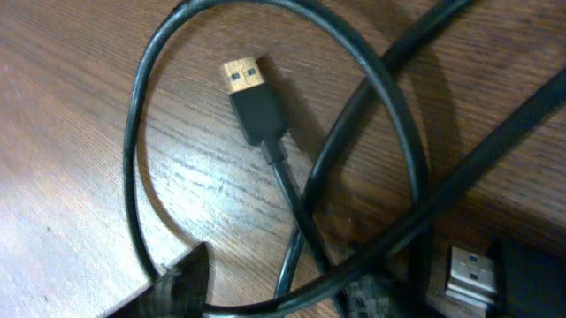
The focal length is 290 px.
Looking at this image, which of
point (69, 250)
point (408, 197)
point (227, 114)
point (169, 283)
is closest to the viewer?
point (169, 283)

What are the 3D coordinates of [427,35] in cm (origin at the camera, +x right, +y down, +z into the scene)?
(4.1, -3.4, 8.0)

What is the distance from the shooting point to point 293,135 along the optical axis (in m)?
0.105

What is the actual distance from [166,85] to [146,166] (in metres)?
0.045

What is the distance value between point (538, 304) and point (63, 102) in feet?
0.812

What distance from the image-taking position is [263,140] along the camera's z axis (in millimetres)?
99

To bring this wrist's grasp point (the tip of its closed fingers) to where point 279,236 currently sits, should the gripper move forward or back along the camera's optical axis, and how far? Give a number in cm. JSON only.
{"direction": "forward", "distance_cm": 1.9}

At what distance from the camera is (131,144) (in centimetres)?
14.9

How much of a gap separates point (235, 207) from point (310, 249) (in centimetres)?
3.9

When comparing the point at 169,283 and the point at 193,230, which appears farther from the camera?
the point at 193,230

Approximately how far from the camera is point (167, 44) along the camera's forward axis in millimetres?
134

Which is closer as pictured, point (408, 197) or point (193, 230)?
point (408, 197)

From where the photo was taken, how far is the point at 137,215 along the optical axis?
0.158 metres

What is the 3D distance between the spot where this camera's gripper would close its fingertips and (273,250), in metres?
0.022

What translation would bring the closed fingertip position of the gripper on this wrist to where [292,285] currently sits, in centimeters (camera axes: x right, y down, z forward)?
(0.5, 1.6, 1.8)

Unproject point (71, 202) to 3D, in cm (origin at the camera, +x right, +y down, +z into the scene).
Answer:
(-14.5, 3.1, 19.7)

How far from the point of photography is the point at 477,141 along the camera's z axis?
78mm

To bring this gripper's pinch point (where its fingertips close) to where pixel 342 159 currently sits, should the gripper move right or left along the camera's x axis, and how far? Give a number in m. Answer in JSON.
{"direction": "right", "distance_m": 0.021}

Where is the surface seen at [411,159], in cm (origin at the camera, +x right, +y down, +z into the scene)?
(3.6, 0.0, 8.0)

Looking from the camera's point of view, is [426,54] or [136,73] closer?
[426,54]

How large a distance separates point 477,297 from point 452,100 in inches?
2.06

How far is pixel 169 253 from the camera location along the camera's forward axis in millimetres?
149

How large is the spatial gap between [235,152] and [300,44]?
4.9 centimetres

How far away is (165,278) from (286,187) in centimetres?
4.7

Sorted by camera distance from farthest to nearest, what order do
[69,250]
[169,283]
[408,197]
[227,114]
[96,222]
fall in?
1. [69,250]
2. [96,222]
3. [227,114]
4. [408,197]
5. [169,283]

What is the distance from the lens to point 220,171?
0.408 feet

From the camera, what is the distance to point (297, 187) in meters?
0.106
